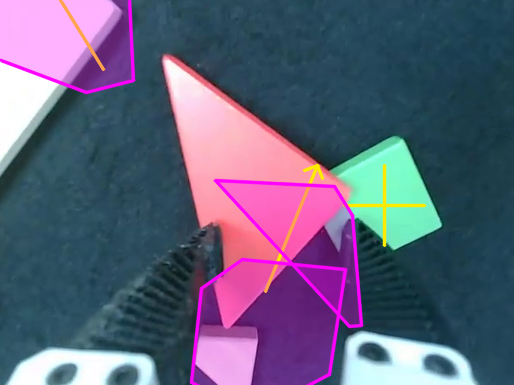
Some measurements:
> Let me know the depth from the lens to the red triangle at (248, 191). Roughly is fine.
5 inches
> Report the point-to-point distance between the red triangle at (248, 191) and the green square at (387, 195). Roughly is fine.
2 inches
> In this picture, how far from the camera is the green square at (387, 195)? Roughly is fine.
5 inches
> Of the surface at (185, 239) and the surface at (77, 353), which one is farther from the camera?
The surface at (185, 239)
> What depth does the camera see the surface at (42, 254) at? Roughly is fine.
5 inches
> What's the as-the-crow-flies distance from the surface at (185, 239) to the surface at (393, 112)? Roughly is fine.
3 inches
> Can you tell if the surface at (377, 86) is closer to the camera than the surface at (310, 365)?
Yes
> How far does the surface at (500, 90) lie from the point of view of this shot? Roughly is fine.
5 inches
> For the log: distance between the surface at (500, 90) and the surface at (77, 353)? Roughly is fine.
6 inches
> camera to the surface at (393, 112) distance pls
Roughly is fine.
5 inches
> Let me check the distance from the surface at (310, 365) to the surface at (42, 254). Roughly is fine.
4 inches
